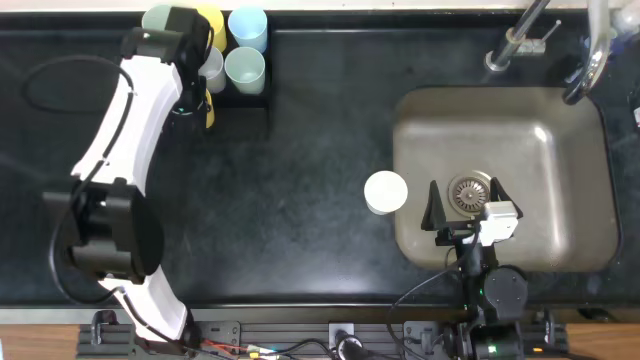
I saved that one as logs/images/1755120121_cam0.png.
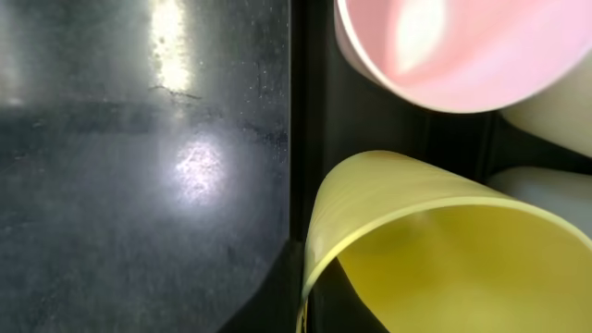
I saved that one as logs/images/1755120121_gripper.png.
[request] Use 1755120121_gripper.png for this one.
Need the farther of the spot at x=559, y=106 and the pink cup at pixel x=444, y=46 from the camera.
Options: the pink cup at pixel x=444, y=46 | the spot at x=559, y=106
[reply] the pink cup at pixel x=444, y=46
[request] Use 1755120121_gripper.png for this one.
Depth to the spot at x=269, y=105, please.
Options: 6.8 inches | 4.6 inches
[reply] 6.8 inches
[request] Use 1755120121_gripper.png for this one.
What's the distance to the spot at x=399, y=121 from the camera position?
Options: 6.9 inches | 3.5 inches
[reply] 6.9 inches
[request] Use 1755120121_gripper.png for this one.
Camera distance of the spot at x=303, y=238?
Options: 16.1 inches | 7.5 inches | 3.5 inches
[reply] 7.5 inches
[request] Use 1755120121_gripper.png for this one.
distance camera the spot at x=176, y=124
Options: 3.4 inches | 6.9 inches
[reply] 6.9 inches
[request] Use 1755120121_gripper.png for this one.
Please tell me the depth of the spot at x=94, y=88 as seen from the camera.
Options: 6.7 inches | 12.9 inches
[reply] 6.7 inches
